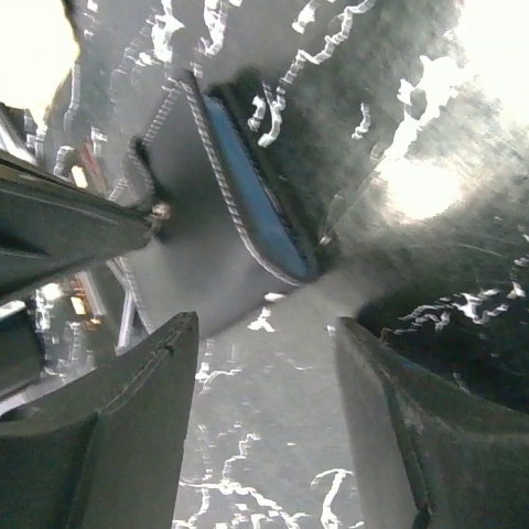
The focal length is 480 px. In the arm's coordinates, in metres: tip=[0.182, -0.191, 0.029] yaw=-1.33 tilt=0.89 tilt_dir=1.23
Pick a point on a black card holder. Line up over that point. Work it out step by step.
Black card holder: at (227, 256)
Spot straight below the gripper: (306, 304)
Offset right in the picture ≈ -0.021 m
Offset up in the picture ≈ 0.015 m
Picture right, in the arm's axes = (cos(yaw), sin(yaw)) = (cos(-1.33), sin(-1.33)) = (0.238, -0.971)
Picture up, in the arm's axes = (-sin(yaw), cos(yaw)) = (0.971, 0.238)
Move = offset right × picture right + offset up × picture up = -0.021 × (0.238, -0.971) + 0.015 × (0.971, 0.238) = (0.010, 0.024) m
Target = tip + move = (0.182, -0.191) + (0.010, 0.024) = (0.192, -0.167) m
Length of the move = √(0.010² + 0.024²) = 0.026 m
Lined up to begin with (within 0.02 m)? 0.026 ≥ 0.02, so no
